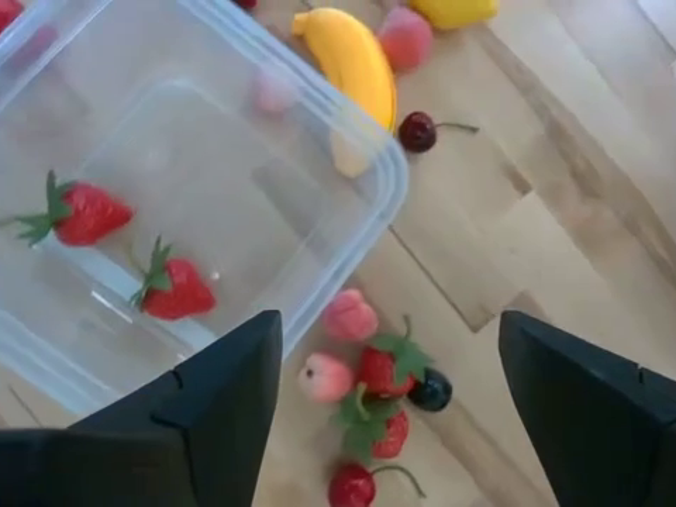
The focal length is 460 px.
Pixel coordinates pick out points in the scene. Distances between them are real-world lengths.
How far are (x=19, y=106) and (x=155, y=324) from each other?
13.8 cm

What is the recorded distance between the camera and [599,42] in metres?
0.292

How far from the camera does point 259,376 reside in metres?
0.086

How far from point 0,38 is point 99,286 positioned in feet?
0.398

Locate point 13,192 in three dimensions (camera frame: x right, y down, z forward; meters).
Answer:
(-0.171, -0.032, 0.249)

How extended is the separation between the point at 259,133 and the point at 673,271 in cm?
27.8

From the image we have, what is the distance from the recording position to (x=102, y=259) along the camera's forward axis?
0.252m

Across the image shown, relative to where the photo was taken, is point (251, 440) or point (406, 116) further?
point (406, 116)

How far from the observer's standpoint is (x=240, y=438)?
7.7cm

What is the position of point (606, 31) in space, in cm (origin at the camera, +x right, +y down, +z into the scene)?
(17.8, -14.7, 29.3)

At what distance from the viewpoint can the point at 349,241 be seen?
0.267 metres

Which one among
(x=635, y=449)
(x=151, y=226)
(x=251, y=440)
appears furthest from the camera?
(x=151, y=226)

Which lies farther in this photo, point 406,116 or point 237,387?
point 406,116

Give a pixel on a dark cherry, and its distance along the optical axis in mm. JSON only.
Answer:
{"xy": [420, 133], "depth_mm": 257}

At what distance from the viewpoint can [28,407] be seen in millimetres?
244

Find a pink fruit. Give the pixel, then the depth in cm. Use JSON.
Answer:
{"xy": [403, 37], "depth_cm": 25.4}

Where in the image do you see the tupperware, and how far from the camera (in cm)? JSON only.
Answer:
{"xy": [137, 211], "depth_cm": 25.5}

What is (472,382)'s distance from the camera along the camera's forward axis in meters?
0.270

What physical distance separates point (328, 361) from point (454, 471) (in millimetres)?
104

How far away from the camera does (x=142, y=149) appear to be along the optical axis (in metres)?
0.258
